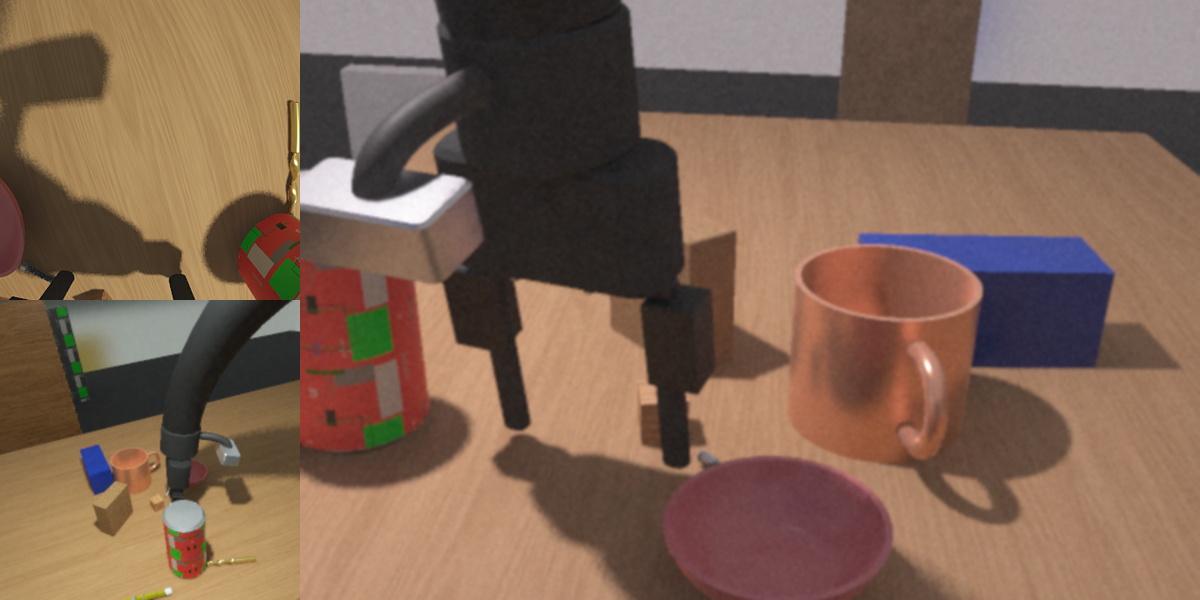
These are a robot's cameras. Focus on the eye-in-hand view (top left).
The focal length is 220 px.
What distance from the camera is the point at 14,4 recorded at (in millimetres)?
130

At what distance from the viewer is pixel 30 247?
144 mm

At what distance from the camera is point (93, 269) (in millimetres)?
147

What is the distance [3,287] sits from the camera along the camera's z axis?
0.146m

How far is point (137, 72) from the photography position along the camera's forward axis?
13.8 cm

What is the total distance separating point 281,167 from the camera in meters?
0.145

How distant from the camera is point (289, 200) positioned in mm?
143

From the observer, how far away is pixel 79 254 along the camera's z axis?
0.146 meters
